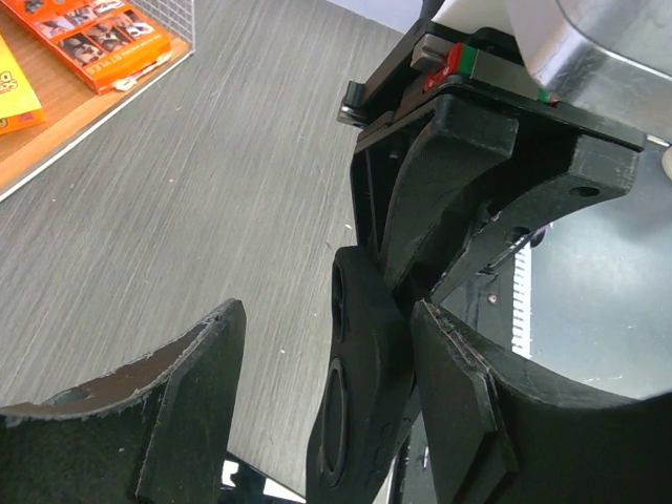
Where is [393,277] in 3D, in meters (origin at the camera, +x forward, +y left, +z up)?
(0.176, -0.022, -0.010)

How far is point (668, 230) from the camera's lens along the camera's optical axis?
653mm

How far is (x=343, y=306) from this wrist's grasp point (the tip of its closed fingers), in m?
0.033

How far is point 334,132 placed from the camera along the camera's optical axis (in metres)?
0.561

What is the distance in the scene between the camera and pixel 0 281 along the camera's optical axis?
1.284ft

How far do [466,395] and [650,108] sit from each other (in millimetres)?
60

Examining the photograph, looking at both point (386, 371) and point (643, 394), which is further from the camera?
point (643, 394)

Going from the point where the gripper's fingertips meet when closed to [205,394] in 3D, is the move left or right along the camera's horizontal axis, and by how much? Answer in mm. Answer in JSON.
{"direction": "left", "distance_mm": 28}

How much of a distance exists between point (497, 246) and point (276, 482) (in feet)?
1.033

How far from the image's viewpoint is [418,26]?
13.0 centimetres

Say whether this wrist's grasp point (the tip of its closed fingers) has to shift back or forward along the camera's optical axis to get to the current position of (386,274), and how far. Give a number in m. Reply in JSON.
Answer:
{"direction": "forward", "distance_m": 0.026}

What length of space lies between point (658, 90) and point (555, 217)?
82mm

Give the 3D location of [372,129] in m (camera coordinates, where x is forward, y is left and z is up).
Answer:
(0.180, -0.014, 0.049)

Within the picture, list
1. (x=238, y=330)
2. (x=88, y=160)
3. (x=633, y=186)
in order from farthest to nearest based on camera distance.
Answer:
(x=633, y=186)
(x=88, y=160)
(x=238, y=330)

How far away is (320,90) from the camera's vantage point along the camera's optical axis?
1.917 ft

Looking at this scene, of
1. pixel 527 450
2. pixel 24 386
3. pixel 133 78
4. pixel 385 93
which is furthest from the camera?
pixel 133 78

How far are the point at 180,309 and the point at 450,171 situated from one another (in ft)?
1.152

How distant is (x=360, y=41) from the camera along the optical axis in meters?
0.645

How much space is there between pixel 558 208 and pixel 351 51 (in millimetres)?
558

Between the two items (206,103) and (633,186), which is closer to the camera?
(206,103)

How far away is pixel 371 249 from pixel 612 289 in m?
0.513

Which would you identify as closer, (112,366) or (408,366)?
(408,366)

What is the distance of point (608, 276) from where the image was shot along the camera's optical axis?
1.913 ft

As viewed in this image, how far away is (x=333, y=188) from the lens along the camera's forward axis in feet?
1.726

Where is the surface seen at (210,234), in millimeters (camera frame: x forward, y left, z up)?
(462, 127, 17)

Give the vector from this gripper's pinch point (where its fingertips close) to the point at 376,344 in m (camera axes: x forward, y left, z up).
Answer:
(0.003, -0.014, -0.012)

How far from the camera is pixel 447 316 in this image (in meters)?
0.124
